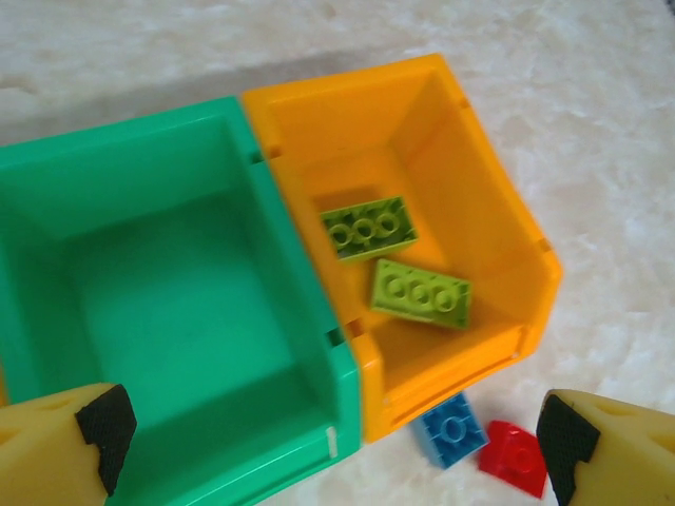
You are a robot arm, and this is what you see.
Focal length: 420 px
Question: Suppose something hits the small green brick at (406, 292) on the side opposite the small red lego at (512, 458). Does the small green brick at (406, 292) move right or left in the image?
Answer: right

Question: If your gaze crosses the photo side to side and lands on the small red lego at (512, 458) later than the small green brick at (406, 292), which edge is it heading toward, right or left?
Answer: right

